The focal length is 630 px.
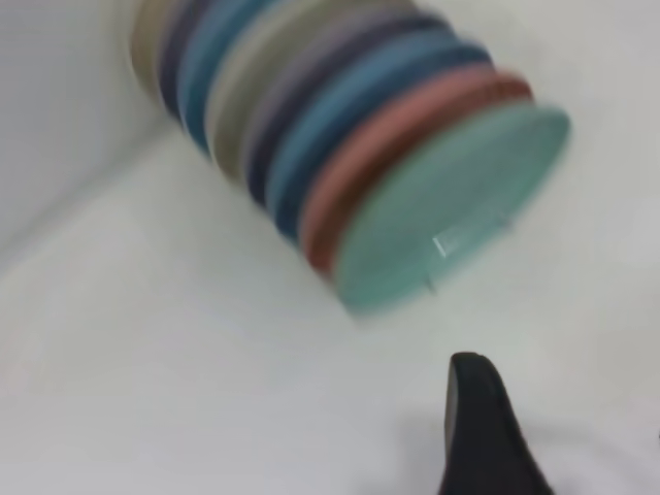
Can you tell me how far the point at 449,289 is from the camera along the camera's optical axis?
0.53 m

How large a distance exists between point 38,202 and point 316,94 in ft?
1.18

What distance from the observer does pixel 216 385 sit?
559 mm

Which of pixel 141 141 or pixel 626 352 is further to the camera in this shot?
pixel 141 141

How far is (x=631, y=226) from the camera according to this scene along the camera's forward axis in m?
0.51

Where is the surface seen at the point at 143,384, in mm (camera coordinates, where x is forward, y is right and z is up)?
(574, -174, -117)

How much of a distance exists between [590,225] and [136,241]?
0.41 meters

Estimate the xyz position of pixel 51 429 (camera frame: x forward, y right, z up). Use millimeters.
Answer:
(583, -261, -160)

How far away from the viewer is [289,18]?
399 millimetres

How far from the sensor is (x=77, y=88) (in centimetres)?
53.4

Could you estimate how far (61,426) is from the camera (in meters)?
0.58

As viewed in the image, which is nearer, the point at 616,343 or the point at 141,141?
the point at 616,343

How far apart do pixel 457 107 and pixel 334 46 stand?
3.29 inches

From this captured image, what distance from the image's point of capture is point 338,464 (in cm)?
52.0

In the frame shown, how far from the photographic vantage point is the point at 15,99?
50.6 centimetres

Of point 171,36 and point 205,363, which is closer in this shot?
point 171,36

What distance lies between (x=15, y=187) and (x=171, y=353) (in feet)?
0.68

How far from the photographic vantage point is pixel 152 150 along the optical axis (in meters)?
0.63

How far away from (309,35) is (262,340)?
0.898 feet

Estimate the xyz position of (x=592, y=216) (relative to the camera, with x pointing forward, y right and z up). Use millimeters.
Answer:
(520, 209, 32)

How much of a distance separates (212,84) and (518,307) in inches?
11.58
